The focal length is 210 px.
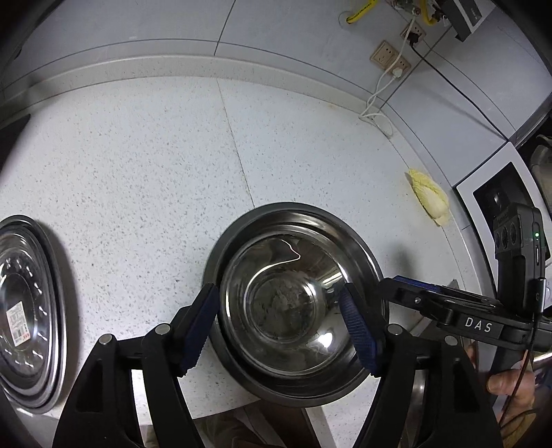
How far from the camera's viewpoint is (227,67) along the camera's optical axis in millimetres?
360

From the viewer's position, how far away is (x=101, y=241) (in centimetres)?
16.2

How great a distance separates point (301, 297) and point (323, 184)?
197mm

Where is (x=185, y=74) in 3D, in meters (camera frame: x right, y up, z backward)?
(-0.202, 0.348, -0.336)

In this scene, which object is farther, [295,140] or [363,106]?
[363,106]

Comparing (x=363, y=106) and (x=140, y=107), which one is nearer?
(x=140, y=107)

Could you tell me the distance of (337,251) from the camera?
0.219 m

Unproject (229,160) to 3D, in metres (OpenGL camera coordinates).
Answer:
(-0.066, 0.101, -0.274)

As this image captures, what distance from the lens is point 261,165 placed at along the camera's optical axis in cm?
29.2

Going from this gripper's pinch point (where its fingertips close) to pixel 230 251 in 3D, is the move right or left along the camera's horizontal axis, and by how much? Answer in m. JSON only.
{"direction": "left", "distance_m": 0.035}

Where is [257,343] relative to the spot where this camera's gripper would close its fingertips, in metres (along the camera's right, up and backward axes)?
(-0.017, -0.063, -0.040)

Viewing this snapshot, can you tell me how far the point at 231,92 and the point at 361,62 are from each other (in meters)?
0.395

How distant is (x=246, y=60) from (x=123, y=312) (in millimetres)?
527

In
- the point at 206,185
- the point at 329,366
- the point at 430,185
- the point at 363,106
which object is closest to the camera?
the point at 329,366

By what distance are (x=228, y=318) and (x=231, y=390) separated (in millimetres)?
86

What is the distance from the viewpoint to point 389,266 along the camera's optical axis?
310 mm

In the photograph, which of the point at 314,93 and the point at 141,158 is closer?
the point at 141,158

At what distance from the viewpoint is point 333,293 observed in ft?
0.674

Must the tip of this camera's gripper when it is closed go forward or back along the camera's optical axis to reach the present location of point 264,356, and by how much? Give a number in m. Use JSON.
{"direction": "forward", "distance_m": 0.031}

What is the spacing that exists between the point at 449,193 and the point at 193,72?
0.747m

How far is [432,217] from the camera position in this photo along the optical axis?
0.487m

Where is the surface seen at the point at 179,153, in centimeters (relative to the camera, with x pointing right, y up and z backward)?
(-13.0, 10.7, -24.6)

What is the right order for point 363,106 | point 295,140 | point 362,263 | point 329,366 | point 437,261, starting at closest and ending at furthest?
point 329,366
point 362,263
point 295,140
point 437,261
point 363,106

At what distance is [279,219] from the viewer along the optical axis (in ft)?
0.643

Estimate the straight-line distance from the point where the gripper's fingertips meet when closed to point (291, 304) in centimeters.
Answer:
7.5

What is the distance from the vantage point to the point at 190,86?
1.070 feet

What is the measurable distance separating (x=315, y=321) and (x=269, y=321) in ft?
0.147
